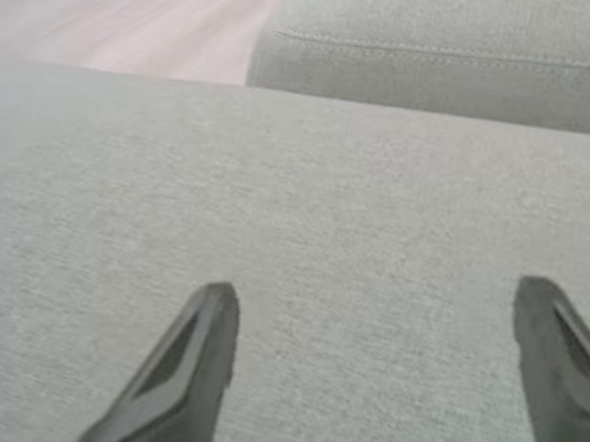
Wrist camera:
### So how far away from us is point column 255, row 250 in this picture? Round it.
Approximately 27 cm

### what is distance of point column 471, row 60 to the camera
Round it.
Approximately 50 cm

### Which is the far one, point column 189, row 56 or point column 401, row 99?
Point column 189, row 56

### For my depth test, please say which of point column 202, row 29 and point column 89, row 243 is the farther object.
Point column 202, row 29

